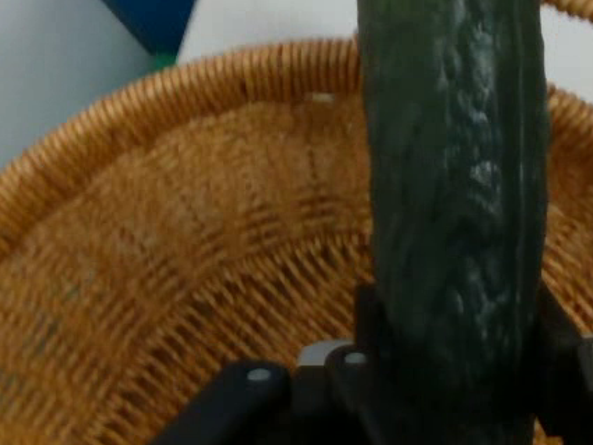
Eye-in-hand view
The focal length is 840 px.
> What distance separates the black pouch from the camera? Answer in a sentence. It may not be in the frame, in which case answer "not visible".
not visible
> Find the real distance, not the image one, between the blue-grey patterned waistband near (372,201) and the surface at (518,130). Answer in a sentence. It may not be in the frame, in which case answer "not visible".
not visible
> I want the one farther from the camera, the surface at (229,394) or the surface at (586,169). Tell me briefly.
The surface at (586,169), I'd say.
